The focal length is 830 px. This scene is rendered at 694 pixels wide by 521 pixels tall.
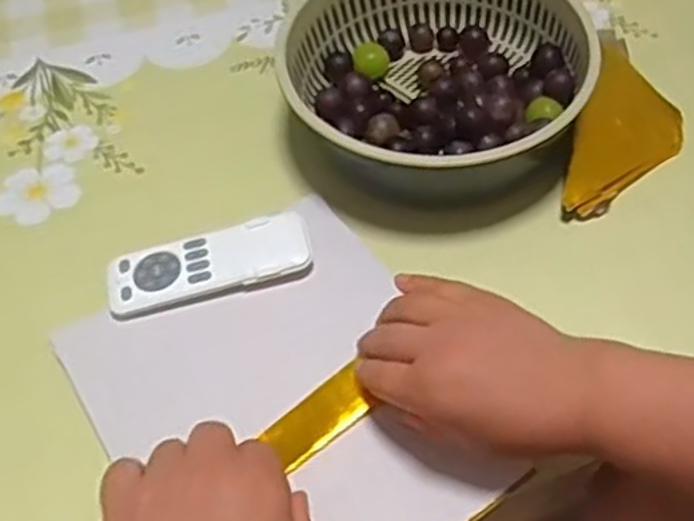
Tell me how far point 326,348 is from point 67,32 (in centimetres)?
37.9

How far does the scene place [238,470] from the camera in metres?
0.409

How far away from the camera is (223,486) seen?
1.308 feet

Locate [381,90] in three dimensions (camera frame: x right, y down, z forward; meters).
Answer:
(0.029, -0.135, 0.655)

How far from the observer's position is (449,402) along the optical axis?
0.425 meters

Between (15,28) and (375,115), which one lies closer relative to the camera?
(375,115)

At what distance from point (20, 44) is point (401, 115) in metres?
0.337

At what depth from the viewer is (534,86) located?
0.611 m

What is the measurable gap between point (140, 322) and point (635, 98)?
1.264ft

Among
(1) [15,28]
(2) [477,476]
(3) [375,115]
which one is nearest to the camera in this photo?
(2) [477,476]

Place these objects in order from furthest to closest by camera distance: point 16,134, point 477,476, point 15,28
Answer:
point 15,28 > point 16,134 > point 477,476

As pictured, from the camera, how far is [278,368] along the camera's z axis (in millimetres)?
557

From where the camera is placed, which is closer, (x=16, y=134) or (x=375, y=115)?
(x=375, y=115)

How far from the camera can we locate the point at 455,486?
47.8 centimetres

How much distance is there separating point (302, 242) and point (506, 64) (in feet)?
0.725

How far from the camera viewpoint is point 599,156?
1.890 feet

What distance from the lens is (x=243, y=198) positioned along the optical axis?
0.623m

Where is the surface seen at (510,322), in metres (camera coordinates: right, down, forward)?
(0.089, 0.033, 0.440)

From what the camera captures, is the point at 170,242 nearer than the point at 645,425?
No

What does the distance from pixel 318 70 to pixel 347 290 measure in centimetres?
18.6

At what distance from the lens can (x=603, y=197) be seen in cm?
56.8

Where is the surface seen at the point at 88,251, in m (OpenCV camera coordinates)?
(-0.170, -0.008, 0.615)

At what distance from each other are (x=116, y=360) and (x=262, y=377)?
0.085 m
